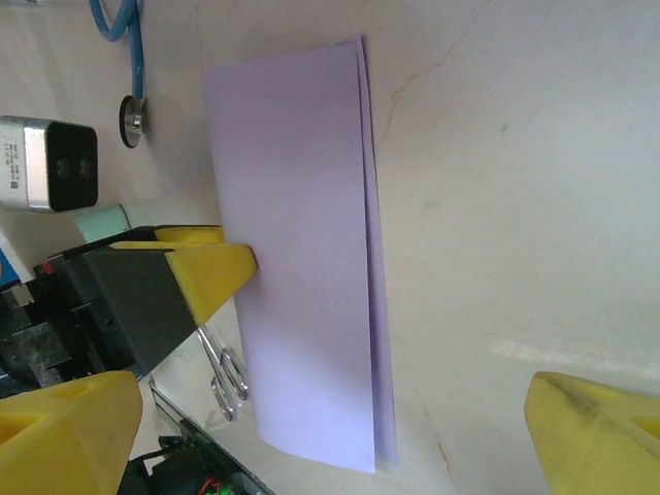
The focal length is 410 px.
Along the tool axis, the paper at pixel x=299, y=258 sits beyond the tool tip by 9 cm.
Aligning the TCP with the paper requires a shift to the left.
